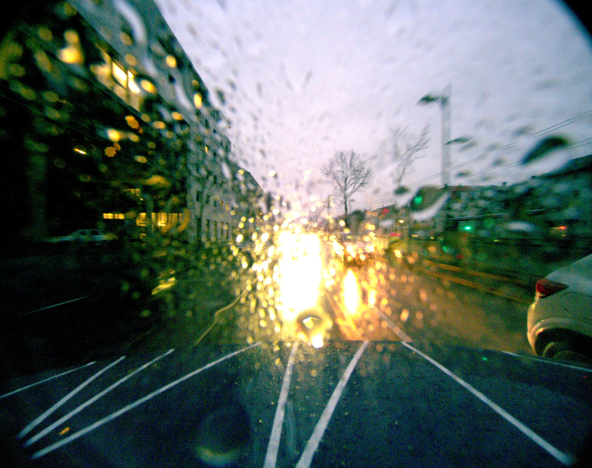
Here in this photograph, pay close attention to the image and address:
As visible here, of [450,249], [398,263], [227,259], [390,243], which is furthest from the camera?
[390,243]

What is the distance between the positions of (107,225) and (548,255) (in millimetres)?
27501

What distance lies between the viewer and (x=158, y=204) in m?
25.8

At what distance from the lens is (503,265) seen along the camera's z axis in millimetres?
2407

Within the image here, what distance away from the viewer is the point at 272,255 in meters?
15.7

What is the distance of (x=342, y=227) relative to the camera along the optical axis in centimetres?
1160

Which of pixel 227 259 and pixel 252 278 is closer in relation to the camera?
pixel 252 278

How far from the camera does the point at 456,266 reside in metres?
7.21

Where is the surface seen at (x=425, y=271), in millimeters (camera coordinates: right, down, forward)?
(4732, 1294, 7681)

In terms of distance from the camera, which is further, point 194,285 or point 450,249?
point 450,249

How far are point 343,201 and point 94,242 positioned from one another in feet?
76.9

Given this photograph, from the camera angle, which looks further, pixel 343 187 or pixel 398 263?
pixel 343 187

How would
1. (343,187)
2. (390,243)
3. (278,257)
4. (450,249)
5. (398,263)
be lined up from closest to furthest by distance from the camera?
(450,249) < (398,263) < (390,243) < (278,257) < (343,187)

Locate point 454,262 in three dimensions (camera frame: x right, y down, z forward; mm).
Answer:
(5365, 896, 7088)

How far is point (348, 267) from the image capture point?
11.5 m

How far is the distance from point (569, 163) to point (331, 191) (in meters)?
18.7

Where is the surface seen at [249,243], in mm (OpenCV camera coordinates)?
(-2695, 374, 11635)

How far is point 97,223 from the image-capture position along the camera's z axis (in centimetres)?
1863

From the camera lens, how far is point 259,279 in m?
8.08

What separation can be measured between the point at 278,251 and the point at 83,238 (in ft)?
44.1

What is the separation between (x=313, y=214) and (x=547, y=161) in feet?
170

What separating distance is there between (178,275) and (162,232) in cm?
2200

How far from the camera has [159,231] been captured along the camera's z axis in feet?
85.0
